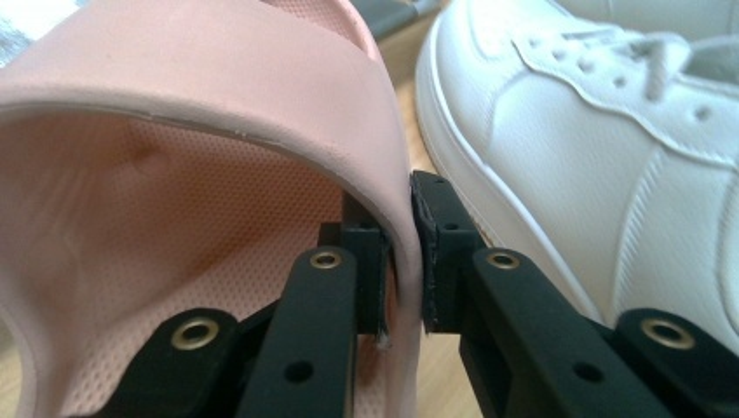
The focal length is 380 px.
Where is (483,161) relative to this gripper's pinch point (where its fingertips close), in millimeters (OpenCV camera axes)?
(44, -25, 67)

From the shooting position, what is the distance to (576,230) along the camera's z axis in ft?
0.466

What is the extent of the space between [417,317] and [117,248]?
0.340 ft

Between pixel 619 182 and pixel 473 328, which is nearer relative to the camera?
pixel 473 328

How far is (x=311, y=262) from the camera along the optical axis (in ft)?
0.246

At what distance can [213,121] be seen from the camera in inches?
2.72

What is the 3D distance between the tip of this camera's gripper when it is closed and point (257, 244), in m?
0.066

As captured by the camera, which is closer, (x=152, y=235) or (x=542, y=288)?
(x=542, y=288)

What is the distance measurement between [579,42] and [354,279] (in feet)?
0.506

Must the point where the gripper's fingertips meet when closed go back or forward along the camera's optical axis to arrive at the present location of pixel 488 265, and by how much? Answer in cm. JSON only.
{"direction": "back", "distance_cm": 3.9}

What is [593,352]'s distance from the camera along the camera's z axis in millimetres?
52

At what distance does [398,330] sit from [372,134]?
4.8 cm

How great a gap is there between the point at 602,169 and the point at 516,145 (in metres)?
0.038

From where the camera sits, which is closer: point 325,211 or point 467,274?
point 467,274

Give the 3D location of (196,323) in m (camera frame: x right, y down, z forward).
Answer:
(-0.029, 0.019, 0.063)

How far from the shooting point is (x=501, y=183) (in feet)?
0.562

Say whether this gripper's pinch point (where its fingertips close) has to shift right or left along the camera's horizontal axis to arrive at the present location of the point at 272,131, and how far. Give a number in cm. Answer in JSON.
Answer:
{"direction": "left", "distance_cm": 2.8}

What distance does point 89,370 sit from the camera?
0.107 metres

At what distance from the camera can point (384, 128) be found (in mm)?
102

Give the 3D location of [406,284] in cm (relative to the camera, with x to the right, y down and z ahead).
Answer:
(0.9, 1.7, 8.8)

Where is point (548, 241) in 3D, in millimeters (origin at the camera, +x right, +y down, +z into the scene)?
(73, 13, 154)

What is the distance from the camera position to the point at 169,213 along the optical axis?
0.142 metres

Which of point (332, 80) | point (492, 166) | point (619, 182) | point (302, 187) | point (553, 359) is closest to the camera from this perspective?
point (553, 359)

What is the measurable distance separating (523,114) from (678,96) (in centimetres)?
5.4

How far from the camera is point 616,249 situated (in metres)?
0.128

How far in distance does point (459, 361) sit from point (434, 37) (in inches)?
7.01

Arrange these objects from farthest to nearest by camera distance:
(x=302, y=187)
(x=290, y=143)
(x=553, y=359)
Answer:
(x=302, y=187) > (x=290, y=143) > (x=553, y=359)
